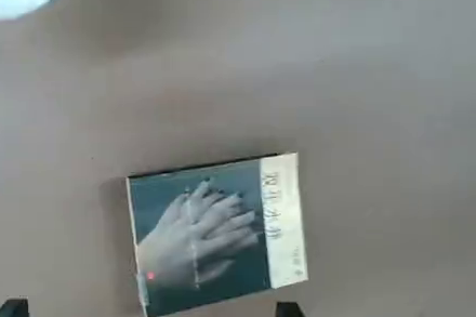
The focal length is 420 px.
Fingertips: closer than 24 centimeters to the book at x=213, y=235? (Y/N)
N
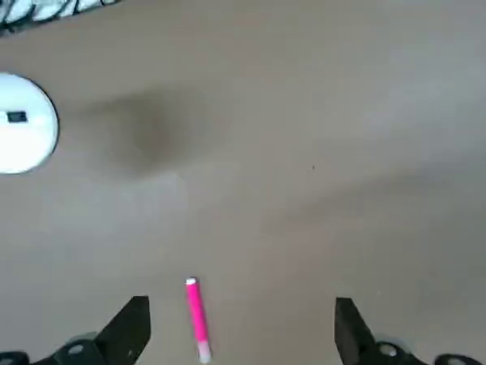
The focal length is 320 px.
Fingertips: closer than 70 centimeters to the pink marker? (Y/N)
Y
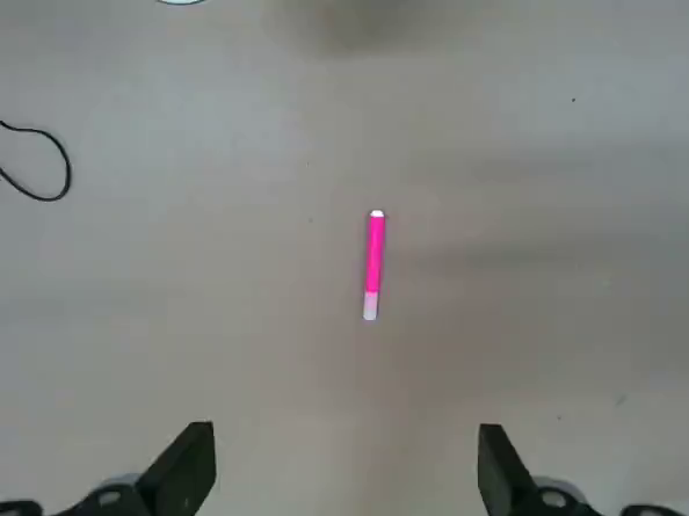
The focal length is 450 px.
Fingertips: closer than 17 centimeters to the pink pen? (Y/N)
N
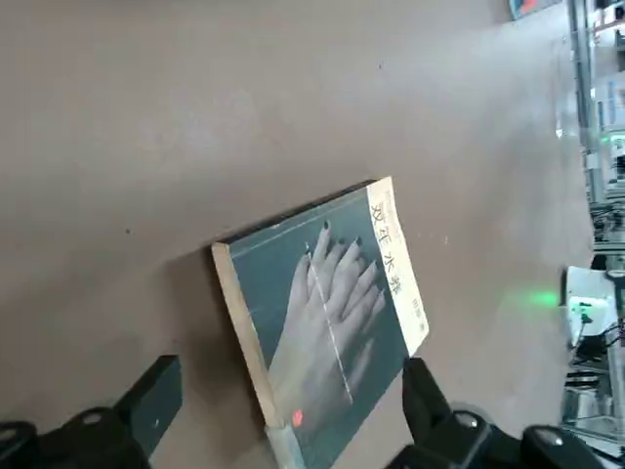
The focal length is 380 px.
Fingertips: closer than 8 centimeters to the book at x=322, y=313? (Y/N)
N
